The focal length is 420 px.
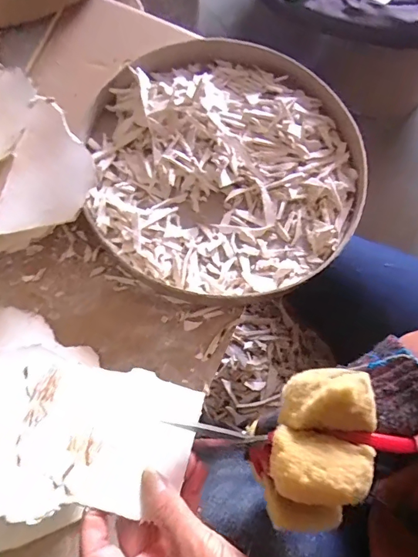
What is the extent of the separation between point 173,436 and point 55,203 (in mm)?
229

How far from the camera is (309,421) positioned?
0.256m

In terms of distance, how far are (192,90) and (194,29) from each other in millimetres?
774

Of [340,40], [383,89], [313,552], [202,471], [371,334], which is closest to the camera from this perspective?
[202,471]

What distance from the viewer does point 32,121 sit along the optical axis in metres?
0.399

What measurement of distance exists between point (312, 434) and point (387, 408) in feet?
0.177

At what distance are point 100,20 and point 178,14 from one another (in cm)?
62.4

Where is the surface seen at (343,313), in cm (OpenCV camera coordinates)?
(19.3, 5.0, 60.2)

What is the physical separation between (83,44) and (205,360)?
1.370ft

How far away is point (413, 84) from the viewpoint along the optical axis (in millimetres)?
896

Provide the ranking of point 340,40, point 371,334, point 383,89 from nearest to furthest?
1. point 371,334
2. point 340,40
3. point 383,89

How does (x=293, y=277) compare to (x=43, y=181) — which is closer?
(x=43, y=181)

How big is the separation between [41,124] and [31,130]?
11 mm

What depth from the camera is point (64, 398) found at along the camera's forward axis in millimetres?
303

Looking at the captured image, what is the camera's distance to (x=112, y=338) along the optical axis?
423mm

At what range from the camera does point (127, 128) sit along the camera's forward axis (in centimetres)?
46.2

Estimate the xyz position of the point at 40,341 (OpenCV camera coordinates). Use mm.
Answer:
(-159, 59, 406)

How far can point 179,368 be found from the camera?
422mm

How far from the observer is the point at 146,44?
0.518m

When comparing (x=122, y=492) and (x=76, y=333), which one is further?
(x=76, y=333)

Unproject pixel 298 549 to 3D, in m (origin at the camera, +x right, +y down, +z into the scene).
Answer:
(0.081, 0.244, 0.383)

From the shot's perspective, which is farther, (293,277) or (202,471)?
(293,277)

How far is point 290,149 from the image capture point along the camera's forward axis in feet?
1.537
